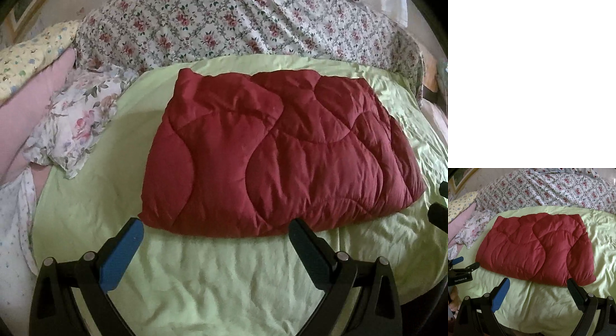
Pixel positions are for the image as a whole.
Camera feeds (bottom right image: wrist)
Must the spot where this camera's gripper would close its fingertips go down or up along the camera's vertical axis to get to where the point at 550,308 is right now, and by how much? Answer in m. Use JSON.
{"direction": "down", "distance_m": 0.123}

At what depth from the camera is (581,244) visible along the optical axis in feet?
0.701

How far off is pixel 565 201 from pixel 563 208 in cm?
7.2

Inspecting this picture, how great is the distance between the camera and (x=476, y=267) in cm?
17.8

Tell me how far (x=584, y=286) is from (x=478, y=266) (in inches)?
12.50

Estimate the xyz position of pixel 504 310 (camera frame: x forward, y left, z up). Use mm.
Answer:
(228, 111, -216)

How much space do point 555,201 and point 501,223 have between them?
42.0 centimetres

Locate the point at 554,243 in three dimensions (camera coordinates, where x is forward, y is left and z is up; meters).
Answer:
(0.229, -0.066, 0.025)

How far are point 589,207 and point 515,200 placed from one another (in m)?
0.591

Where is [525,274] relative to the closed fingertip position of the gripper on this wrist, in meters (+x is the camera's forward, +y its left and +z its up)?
(0.099, 0.029, -0.022)

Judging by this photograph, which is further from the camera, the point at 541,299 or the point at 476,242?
the point at 476,242

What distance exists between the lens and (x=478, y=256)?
0.313 meters

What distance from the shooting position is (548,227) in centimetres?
26.6

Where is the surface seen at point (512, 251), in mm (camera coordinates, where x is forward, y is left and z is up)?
(253, 64, 2)

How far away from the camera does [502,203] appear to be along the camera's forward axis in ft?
1.913

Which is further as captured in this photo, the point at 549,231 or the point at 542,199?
the point at 542,199

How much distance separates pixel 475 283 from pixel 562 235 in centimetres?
45.6

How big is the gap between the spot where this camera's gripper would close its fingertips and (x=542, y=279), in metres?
0.088

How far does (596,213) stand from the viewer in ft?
1.271

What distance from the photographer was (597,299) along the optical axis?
50 mm

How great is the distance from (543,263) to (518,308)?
0.185m

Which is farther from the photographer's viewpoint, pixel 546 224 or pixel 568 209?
pixel 568 209

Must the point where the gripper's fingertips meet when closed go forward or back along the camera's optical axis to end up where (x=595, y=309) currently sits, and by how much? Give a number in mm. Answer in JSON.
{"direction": "back", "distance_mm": 89}

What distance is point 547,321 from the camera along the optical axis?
0.167 meters

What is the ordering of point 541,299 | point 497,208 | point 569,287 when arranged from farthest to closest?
point 497,208 > point 541,299 > point 569,287

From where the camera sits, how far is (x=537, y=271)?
0.210 metres

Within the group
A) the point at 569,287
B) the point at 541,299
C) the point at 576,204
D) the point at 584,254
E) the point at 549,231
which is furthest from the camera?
the point at 576,204
